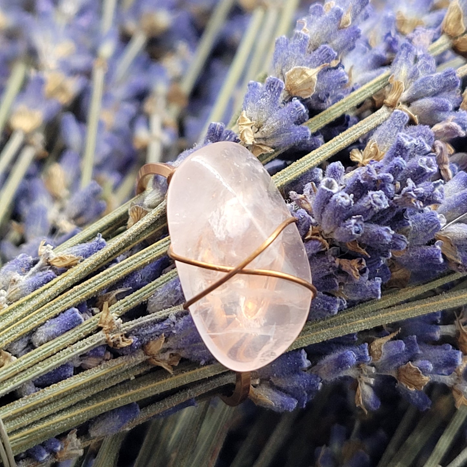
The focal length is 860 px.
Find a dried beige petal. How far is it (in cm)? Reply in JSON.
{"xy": [112, 329], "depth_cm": 8.1}
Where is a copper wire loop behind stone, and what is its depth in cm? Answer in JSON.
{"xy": [152, 172], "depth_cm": 8.6}
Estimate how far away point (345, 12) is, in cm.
9.0
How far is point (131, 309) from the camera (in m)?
0.085
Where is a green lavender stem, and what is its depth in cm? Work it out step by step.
Pixel: (108, 403)
Edges: (11, 440), (218, 364)
Size in the image = √((218 - 11)² + (440 - 364)²) = 221 px
True size ≈ 2.2 cm
Distance from the camera = focal length × true size / size in the image = 860 × 2.2 / 221 = 8.6 cm
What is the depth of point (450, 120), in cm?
8.9
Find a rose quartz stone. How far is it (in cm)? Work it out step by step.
Pixel: (227, 237)
Edges: (210, 145), (264, 364)
Size in the image = √((264 - 210)² + (364 - 145)²) = 226 px
True size ≈ 2.0 cm
Distance from the camera = focal length × true size / size in the image = 860 × 2.0 / 226 = 7.6 cm
